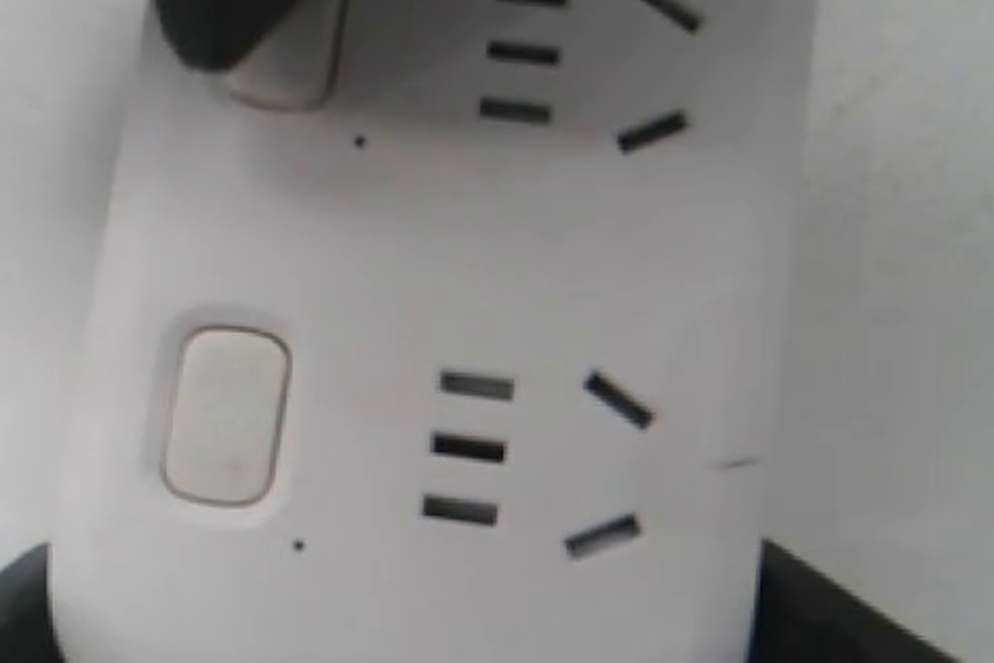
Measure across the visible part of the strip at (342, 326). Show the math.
Physical span ≈ 6.7 cm
Edge pixels: (96, 301), (775, 371)
Apparent span = √((775 - 96)² + (371 - 301)²) = 683 px
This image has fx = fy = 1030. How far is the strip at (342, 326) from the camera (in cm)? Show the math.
Depth = focal length · physical span / apparent span = 1030 · 6.7 / 683 = 10.1 cm
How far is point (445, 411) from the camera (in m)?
0.10
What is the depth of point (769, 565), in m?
0.11
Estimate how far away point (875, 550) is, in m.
0.13
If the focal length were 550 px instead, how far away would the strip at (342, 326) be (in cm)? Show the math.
Depth = focal length · physical span / apparent span = 550 · 6.7 / 683 = 5.4 cm
